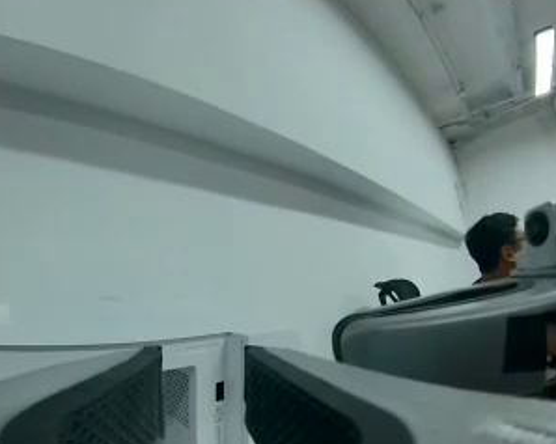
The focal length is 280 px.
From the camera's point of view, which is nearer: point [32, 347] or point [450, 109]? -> Point [32, 347]
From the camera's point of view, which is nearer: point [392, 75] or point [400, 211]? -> Point [400, 211]
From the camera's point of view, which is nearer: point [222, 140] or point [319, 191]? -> Point [222, 140]
